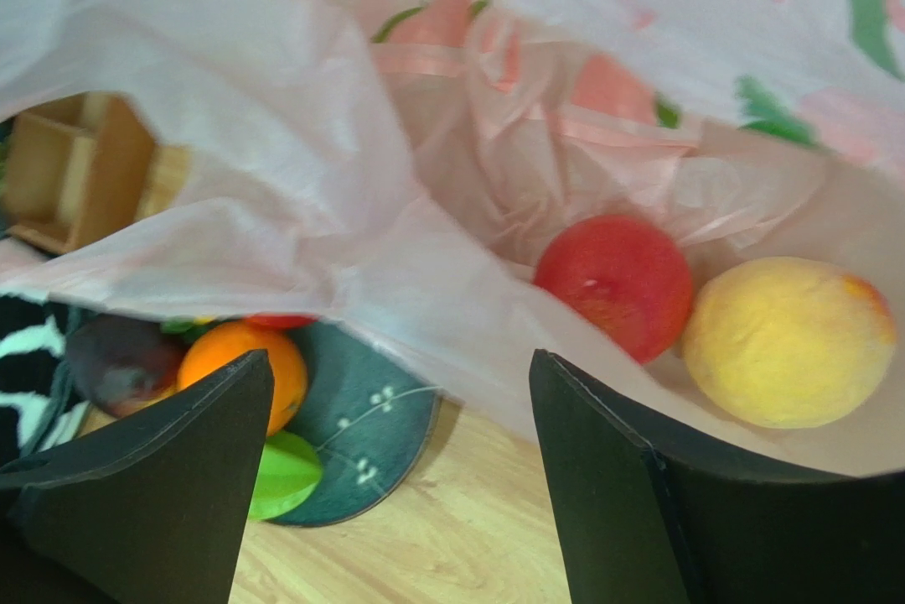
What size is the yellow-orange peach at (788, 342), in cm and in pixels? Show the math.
Real span ≈ 7.6 cm
Edges: (756, 425), (820, 262)
Span in the image = √((820 − 756)² + (425 − 262)²) = 175 px
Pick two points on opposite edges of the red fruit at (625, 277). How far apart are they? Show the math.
Real span ≈ 7.1 cm
Edges: (563, 231), (685, 323)
Span in the image = √((685 − 563)² + (323 − 231)²) = 153 px
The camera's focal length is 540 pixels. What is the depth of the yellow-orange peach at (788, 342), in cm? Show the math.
Depth = focal length × real span / span in the image = 540 × 7.6 / 175 = 23.5 cm
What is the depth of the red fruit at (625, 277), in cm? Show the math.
Depth = focal length × real span / span in the image = 540 × 7.1 / 153 = 25.1 cm
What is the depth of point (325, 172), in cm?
20.2
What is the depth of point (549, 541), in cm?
32.4
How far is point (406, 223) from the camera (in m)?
0.223
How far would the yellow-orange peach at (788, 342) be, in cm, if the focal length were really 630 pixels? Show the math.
Depth = focal length × real span / span in the image = 630 × 7.6 / 175 = 27.4 cm
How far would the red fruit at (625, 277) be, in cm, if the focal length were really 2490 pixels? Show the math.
Depth = focal length × real span / span in the image = 2490 × 7.1 / 153 = 115.5 cm
